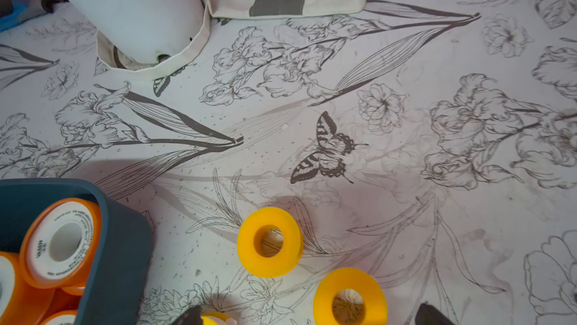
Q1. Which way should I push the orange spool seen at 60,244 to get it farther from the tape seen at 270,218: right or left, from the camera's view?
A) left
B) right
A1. A)

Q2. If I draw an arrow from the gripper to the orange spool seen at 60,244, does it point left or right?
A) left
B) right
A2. A)

